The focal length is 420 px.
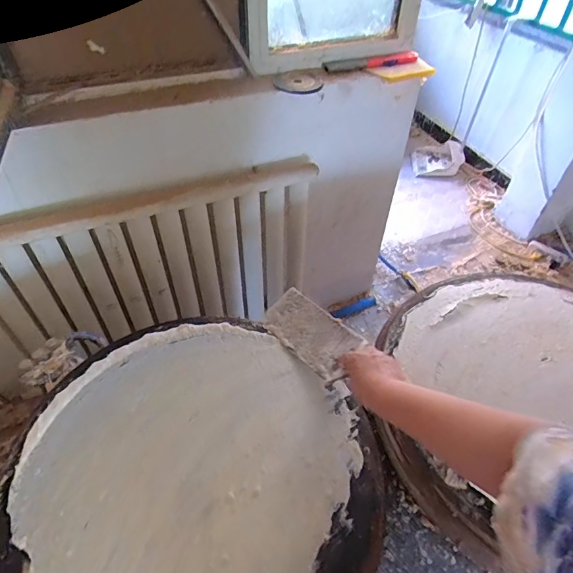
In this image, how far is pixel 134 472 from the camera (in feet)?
2.086

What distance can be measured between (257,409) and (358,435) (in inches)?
6.84

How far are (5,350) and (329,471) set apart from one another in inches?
39.69

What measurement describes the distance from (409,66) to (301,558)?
111.8cm

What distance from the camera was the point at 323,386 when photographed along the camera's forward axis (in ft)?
2.440

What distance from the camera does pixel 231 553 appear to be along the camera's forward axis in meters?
0.568

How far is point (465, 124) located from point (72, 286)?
2.014m

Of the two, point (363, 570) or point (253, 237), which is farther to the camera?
point (253, 237)

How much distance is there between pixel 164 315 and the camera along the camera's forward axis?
4.259 feet

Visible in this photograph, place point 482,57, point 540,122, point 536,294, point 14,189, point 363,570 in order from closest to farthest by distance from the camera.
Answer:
point 363,570 → point 536,294 → point 14,189 → point 540,122 → point 482,57

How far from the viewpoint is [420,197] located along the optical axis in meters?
2.116

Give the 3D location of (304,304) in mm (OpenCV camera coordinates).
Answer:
(36, 36, 836)

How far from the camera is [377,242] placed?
5.080 ft

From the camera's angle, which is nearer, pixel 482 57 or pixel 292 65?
pixel 292 65

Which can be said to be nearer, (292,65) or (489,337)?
(489,337)

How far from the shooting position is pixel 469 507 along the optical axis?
1.951ft

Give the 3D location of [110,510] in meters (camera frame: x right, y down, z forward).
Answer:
(-0.250, 0.319, 0.598)

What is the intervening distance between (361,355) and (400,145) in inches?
33.40

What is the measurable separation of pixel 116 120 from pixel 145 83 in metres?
0.110

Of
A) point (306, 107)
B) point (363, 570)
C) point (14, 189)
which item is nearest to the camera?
point (363, 570)

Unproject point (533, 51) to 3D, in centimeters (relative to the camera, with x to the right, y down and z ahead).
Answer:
(99.2, -94.1, 168.0)

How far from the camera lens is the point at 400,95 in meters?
1.114

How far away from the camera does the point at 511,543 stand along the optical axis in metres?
0.357
